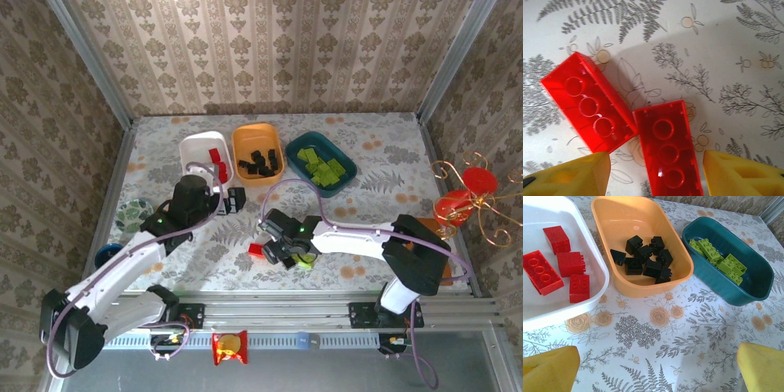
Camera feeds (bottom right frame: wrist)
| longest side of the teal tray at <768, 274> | 0.24 metres |
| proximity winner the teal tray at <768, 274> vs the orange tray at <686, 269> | The orange tray |
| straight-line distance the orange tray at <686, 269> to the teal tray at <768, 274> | 0.24 metres |
